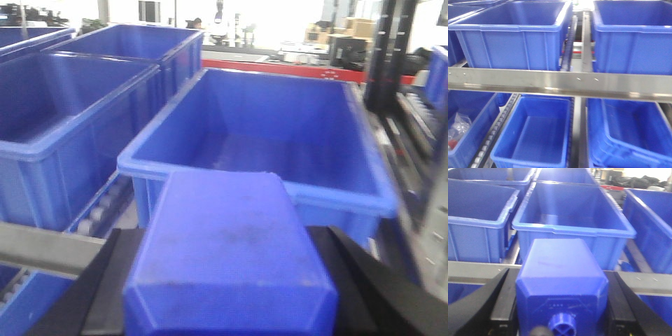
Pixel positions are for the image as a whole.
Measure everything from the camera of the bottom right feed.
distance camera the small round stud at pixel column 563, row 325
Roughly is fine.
Somewhere near 8 centimetres.
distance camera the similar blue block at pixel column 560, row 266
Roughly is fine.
Somewhere near 9 centimetres.
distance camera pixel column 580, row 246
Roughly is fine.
Somewhere near 12 centimetres.
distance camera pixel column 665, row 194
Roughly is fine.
Somewhere near 87 centimetres.
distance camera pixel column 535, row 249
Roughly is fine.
Somewhere near 11 centimetres.
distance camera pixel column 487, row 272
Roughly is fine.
Somewhere near 56 centimetres.
